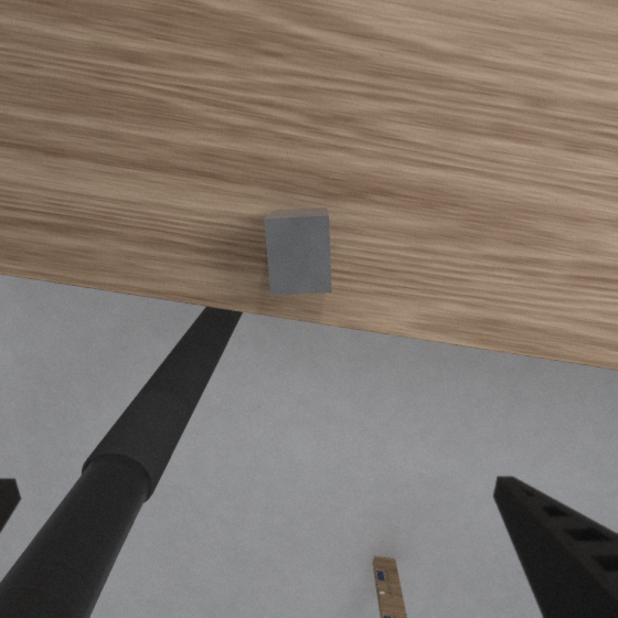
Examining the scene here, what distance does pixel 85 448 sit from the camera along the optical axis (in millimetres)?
1596

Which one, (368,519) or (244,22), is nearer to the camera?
(244,22)

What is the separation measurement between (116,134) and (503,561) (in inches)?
84.43

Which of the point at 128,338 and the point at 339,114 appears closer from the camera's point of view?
the point at 339,114

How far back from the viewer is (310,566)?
1.792m

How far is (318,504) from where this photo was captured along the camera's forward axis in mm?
1673

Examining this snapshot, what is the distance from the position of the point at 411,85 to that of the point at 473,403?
1370 mm

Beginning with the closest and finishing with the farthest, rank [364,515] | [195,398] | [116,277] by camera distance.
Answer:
[116,277], [195,398], [364,515]

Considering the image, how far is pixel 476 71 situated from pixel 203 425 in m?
1.473

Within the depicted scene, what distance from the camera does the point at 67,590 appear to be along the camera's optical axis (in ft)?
1.045

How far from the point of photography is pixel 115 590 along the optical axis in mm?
1864

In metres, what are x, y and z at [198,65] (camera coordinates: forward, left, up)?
(0.357, 0.098, 0.216)

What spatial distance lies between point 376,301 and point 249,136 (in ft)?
0.677

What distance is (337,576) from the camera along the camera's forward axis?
181.0 cm

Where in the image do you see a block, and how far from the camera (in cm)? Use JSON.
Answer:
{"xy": [298, 251], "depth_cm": 34.0}

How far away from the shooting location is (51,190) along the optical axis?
1.295 feet

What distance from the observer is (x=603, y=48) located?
347mm

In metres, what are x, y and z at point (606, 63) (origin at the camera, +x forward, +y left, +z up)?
(0.351, -0.260, 0.214)
